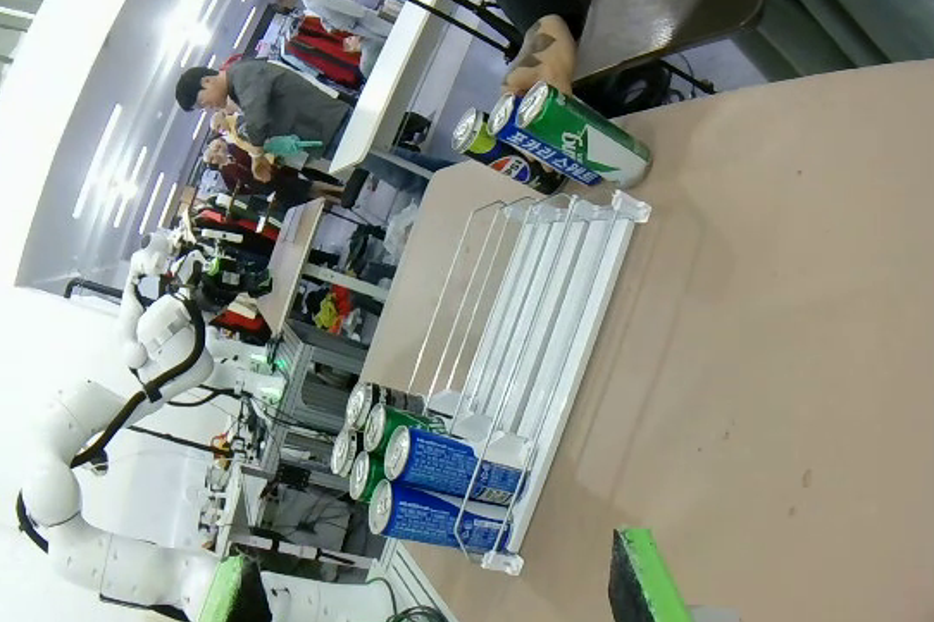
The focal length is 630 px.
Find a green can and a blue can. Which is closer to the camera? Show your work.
Green can: pixel (366, 476), depth ~ 62.4 cm
Blue can: pixel (407, 514), depth ~ 55.5 cm
Depths: 55.5 < 62.4
Answer: blue can
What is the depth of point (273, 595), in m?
1.032
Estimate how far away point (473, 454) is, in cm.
57.8
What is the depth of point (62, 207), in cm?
377.0
